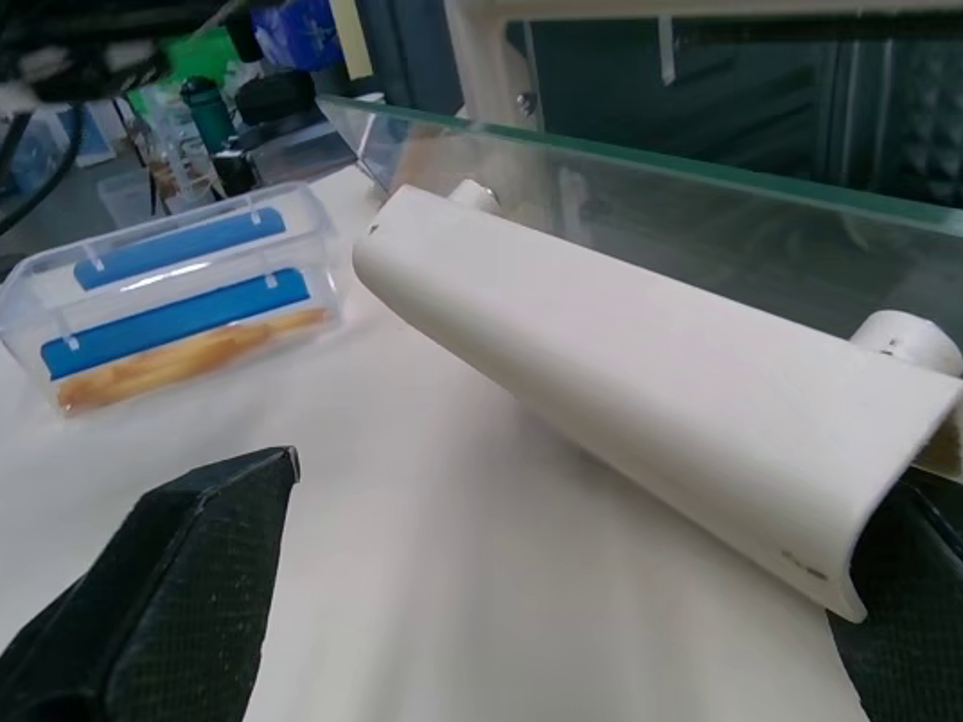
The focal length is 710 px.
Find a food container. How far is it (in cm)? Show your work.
Pixel: (110, 318)
Endpoints: (6, 347), (331, 255)
Span in the image = sqrt((331 - 6)^2 + (347 - 255)^2) = 338 px
Physical span ≈ 17.4 cm
Depth = focal length * physical span / span in the image = 710 * 17.4 / 338 = 36.6 cm
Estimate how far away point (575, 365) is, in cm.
11.7
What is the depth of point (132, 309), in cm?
37.0
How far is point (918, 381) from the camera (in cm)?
8.0
